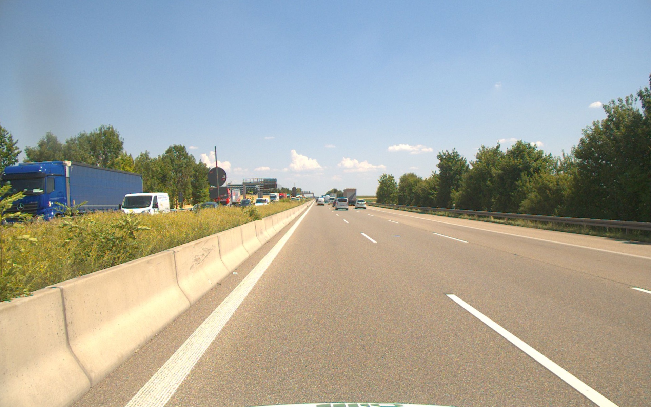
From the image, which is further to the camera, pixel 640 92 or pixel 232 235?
pixel 640 92

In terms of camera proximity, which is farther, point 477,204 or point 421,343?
point 477,204

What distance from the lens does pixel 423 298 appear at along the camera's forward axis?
28.9 ft

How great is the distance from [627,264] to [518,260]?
2.65m

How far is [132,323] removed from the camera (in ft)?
18.9

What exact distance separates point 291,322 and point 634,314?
4.74 meters

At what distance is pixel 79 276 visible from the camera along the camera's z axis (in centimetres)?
502

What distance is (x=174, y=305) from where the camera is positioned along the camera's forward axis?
7.15 m

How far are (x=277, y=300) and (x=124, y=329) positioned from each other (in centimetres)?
325

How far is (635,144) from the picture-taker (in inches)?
1159

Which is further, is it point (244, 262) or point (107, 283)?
point (244, 262)

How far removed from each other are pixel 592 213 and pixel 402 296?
29.3 meters

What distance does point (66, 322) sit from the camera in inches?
171

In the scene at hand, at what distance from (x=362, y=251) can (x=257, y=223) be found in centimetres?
411

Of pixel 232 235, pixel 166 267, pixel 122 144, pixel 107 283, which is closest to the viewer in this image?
pixel 107 283

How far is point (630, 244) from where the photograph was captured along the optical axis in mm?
20763

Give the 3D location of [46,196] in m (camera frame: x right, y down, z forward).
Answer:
(-15.24, -0.18, 29.36)

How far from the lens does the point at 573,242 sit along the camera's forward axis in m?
21.3

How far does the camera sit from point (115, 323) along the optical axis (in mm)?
5374

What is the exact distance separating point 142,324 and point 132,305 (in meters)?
0.24

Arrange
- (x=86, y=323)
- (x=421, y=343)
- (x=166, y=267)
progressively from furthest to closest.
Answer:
(x=166, y=267) → (x=421, y=343) → (x=86, y=323)

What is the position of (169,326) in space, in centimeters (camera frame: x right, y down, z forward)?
(-195, 145, 660)

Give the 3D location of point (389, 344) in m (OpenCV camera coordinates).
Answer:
(0.63, 1.49, 5.93)
